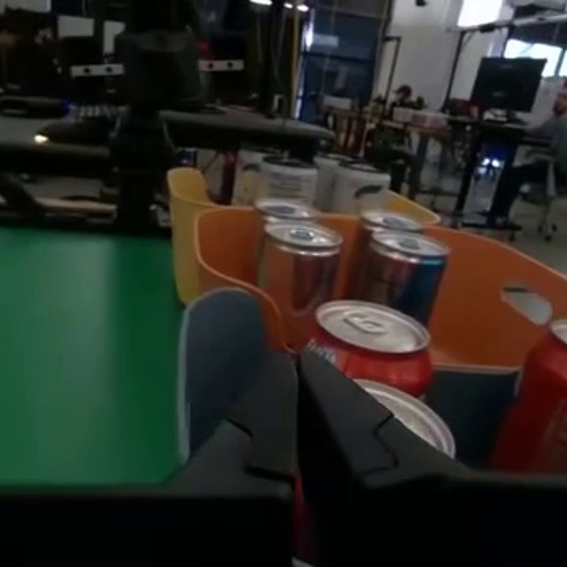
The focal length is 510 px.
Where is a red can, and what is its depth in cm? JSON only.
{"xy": [372, 339], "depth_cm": 23.3}
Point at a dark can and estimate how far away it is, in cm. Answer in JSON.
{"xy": [403, 262], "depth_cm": 34.0}
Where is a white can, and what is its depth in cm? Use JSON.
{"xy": [358, 196], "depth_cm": 51.3}
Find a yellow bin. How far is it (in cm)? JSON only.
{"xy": [186, 180], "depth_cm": 61.0}
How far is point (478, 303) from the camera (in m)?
0.453
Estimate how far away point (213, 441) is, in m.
0.066
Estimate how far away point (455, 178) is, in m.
5.161
